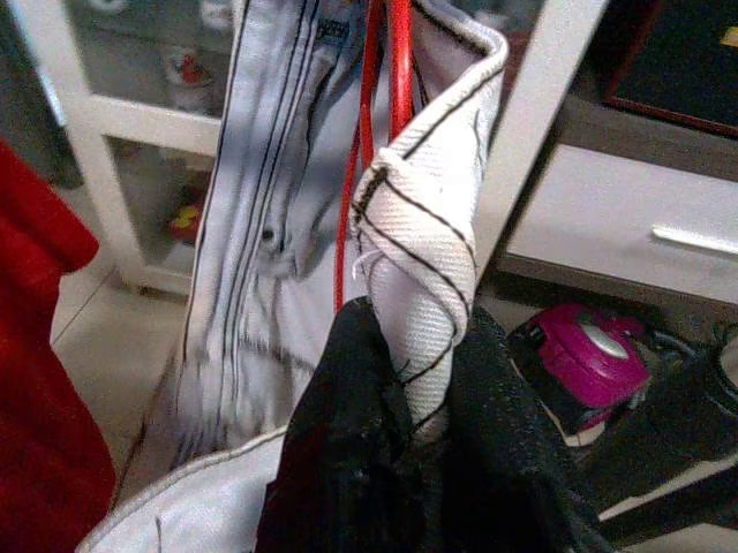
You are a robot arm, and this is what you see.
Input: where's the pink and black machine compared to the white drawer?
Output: it's on the floor below the white drawer.
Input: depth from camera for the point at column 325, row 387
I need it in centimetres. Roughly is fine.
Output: 6
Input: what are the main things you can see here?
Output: pale denim garment, red hanger, glass cabinet, drawer, pink and black appliance, red cloth
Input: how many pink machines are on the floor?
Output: just one
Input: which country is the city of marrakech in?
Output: marrakech is in morocco.
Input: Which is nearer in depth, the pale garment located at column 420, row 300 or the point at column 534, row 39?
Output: pale garment located at column 420, row 300
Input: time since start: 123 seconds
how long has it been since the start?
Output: it's been 123 seconds since the start.
